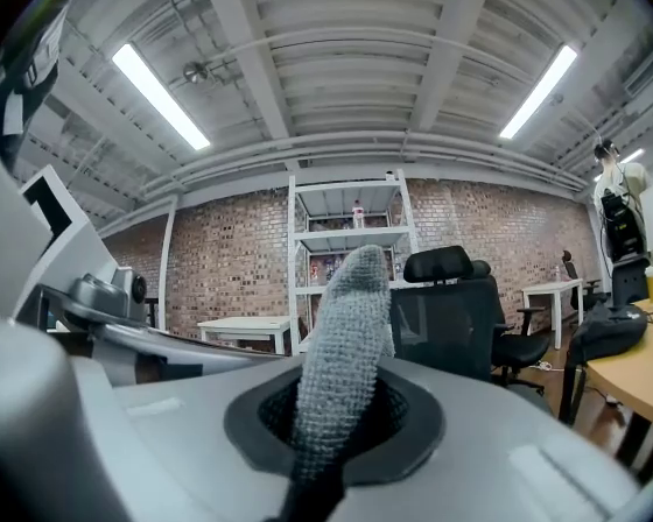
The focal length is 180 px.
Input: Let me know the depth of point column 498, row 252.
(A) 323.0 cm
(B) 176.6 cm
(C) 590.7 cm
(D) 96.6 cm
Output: B
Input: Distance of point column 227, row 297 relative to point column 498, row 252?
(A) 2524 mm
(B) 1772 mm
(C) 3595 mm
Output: C
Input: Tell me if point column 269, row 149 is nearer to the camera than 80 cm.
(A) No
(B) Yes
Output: A
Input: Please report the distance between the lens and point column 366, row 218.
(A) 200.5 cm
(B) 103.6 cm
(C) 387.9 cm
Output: A
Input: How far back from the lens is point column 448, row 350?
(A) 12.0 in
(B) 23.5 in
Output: B
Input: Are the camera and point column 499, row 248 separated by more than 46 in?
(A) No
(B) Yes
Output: B
